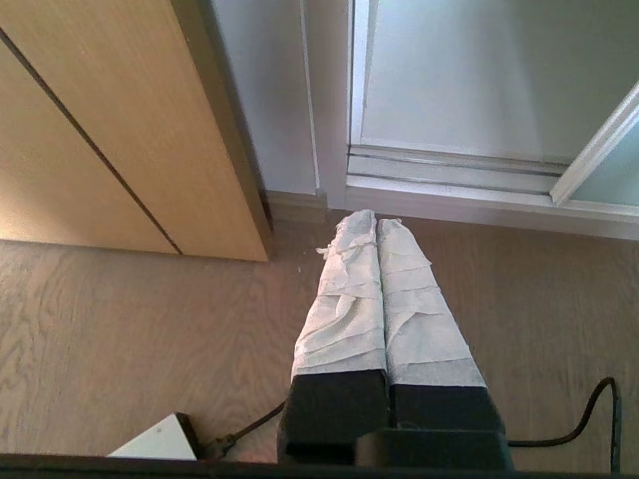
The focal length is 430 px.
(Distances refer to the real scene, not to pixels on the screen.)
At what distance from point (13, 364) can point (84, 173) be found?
37.4 cm

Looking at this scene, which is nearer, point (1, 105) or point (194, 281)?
point (1, 105)

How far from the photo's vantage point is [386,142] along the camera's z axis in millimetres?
792

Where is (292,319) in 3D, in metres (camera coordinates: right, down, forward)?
(-0.044, 0.132, 0.721)

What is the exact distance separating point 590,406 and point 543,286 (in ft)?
0.652

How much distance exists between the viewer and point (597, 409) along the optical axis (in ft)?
2.100

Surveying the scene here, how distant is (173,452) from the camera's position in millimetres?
598

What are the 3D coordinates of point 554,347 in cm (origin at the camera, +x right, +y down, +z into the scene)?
(38.0, 17.5, 68.4)

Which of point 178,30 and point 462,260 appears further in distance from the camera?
point 462,260

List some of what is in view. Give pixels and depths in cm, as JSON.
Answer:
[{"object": "wooden floor", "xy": [70, 346], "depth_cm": 70.6}, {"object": "beige wooden cabinet", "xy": [70, 120], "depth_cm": 45.1}]

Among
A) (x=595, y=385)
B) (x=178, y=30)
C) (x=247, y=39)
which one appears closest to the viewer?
(x=178, y=30)

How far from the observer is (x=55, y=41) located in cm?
36.1

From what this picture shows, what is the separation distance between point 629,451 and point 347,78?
0.664m

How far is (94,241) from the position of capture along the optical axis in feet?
2.411

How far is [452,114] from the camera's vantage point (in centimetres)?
80.9

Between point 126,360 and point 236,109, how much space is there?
1.420ft

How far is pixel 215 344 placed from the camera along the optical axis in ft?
2.309

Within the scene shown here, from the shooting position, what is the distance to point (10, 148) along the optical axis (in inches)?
19.95
